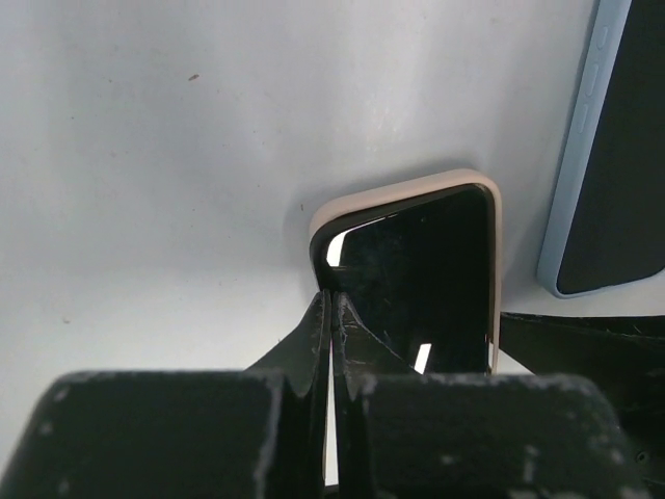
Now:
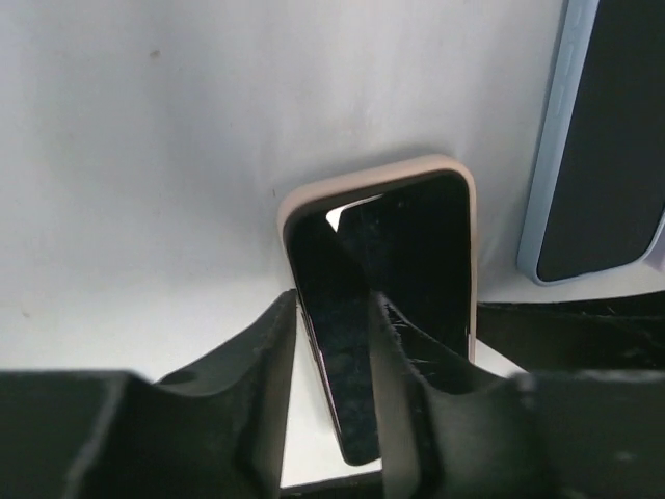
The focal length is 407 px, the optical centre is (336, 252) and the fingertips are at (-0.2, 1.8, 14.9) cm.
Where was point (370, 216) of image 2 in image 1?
[394, 231]
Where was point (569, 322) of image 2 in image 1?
[592, 338]
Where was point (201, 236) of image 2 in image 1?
[230, 248]
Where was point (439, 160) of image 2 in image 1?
[466, 174]
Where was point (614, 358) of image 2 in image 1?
[634, 374]
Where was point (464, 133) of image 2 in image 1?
[490, 148]
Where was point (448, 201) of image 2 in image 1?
[472, 216]
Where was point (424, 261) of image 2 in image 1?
[447, 275]
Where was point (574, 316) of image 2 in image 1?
[598, 333]
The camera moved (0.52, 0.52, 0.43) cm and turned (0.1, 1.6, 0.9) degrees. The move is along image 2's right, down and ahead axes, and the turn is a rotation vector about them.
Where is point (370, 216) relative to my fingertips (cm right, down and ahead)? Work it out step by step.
Same point in image 1: (394, 231)
Lens distortion: small
With the camera's turn undone = (394, 231) rotated by (-0.1, -1.6, -0.9) degrees = (382, 231)
Parallax in y = 231 - 216 = 15 px
Pixels from centre = 231 - 252 = -21 px
Depth = (focal length * move down - pixels from centre * move ahead) / parallax = (407 * 0.52 - (-21) * 0.43) / 15 = (211.64 - (-9.03)) / 15 = 220.67 / 15 = 14.7 cm
Right of the camera = (x - centre x) * depth / focal length = (370 - 336) * 14.7 / 407 = 1.2 cm
Down from the camera = (y - centre y) * depth / focal length = (216 - 252) * 14.7 / 407 = -1.3 cm
From the fingertips = (right, down, depth) - fingertips = (1.2, -1.3, 14.7) - (-0.2, 1.8, 14.9) = (1.4, -3.1, -0.2) cm
Would the fingertips close on that exact spot? no
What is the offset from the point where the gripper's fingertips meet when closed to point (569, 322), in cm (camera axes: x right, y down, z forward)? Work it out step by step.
Same point in image 1: (592, 338)
Lens distortion: small, but there's too little parallax to triangulate reliably
Estimated depth: about 16.5 cm
Right of the camera: about 9.6 cm
Down from the camera: about 2.9 cm
From the fingertips = (right, down, depth) - fingertips = (9.6, 2.9, 16.5) - (-0.2, 1.8, 14.9) = (9.8, 1.1, 1.6) cm
Would the fingertips close on that exact spot? no
